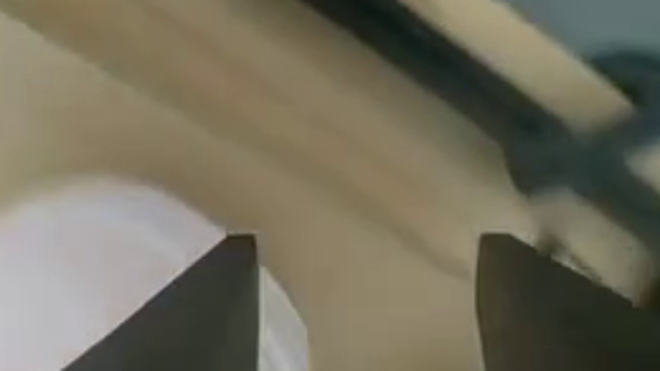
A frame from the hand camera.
Query: Which is nearer in depth, the surface at (115, 268) or the surface at (361, 263)?
Result: The surface at (115, 268)
Query: Which is nearer in depth, the surface at (615, 171) or the surface at (303, 217)?
Result: The surface at (303, 217)
Query: Which is nearer in depth, the surface at (420, 120) or the surface at (196, 288)?
Result: The surface at (196, 288)
Query: Depth reading at the surface at (92, 29)? Give it in cm. A rough figure will do. Say it as you would aloud.
Result: Thirty centimetres
